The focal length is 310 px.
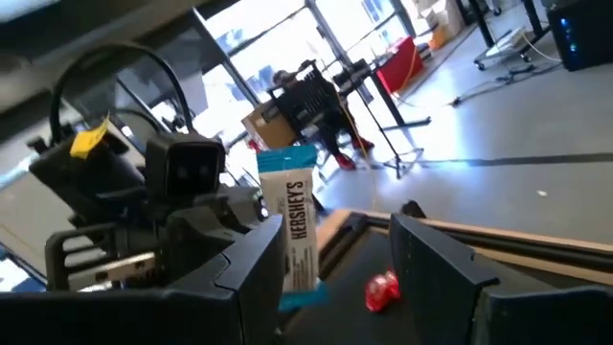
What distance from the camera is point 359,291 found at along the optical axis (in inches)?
23.26

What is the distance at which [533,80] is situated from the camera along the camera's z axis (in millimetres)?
2563

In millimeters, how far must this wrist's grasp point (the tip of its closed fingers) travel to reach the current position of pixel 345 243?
639

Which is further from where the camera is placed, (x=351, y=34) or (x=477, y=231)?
(x=351, y=34)

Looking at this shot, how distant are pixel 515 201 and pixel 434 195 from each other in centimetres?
53.5

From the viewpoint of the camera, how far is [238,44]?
3511mm

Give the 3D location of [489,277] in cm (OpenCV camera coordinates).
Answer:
(3.6, 2.1, 6.2)

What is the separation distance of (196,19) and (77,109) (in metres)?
1.482

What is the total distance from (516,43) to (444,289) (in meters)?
3.713

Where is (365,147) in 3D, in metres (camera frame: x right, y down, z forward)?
(0.590, -0.278, 3.457)

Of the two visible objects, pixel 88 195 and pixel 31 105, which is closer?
pixel 88 195

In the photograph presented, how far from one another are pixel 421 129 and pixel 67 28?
10.947 feet

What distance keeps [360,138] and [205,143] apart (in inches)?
126.86

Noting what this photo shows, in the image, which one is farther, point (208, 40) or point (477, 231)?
point (208, 40)

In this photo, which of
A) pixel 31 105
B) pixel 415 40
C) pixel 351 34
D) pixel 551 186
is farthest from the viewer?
pixel 415 40

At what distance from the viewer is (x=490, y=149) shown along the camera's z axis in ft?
7.138

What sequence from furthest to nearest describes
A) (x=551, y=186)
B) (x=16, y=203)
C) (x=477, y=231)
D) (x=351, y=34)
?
(x=351, y=34)
(x=16, y=203)
(x=551, y=186)
(x=477, y=231)

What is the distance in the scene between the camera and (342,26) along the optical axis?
4.222 m

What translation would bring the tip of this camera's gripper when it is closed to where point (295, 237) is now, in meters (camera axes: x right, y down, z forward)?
(-0.020, 0.016, 0.055)

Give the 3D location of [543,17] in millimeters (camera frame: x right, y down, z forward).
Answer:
(2233, -1492, 2958)

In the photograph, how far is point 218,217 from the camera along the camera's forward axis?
0.773ft

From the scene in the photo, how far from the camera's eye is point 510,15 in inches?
145.95

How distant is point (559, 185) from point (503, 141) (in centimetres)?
65.0

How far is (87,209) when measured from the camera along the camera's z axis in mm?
237

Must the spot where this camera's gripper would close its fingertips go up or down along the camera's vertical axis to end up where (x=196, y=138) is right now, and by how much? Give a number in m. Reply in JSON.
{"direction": "up", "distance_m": 0.045}

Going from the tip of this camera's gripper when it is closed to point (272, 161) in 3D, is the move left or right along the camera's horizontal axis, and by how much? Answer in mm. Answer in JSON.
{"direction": "left", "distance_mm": 31}

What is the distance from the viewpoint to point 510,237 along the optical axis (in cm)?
48.1
